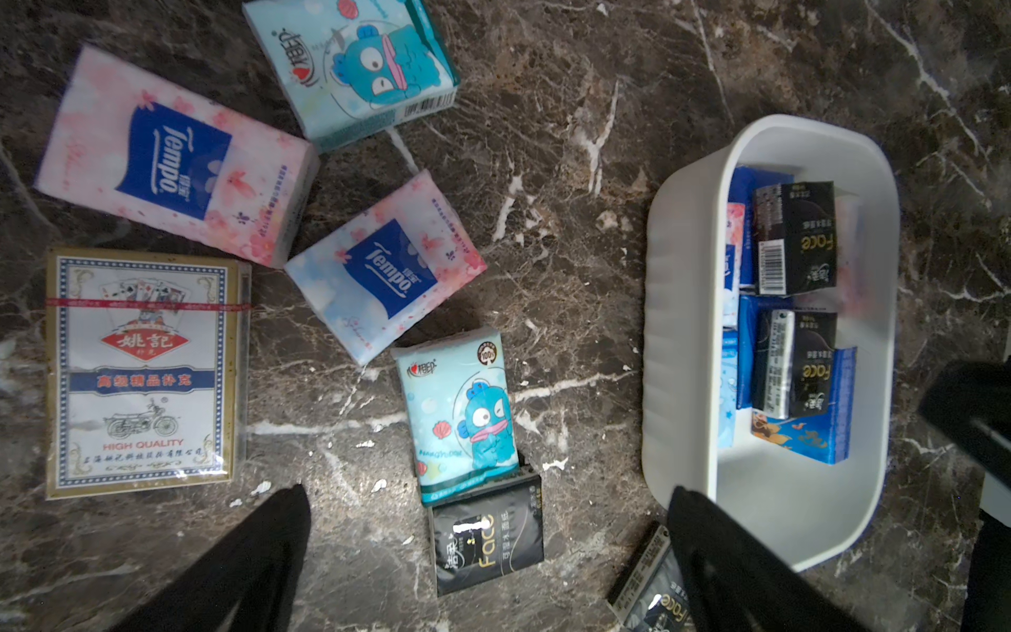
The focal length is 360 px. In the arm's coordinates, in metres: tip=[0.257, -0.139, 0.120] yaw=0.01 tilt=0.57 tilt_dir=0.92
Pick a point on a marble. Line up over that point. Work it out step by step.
Marble: at (575, 164)
Where the gripper would land: (436, 417)
Error right in the picture ≈ 0.093 m
Error up in the picture ≈ 0.130 m
Picture right, in the arm's axes = (cos(yaw), sin(yaw)) = (cos(0.01), sin(0.01)) = (1.000, 0.010)
Picture up, in the arm's axes = (-sin(yaw), cos(yaw)) = (-0.010, 1.000)
Move = error right × picture right + error up × picture up = 0.093 × (1.000, 0.010) + 0.130 × (-0.010, 1.000) = (0.092, 0.131) m
Target = tip + move = (0.257, -0.139) + (0.092, 0.131) = (0.349, -0.008) m
Distance to move = √(0.092² + 0.131²) = 0.160 m
Lined up to begin with (within 0.02 m)? 0.160 ≥ 0.02, so no
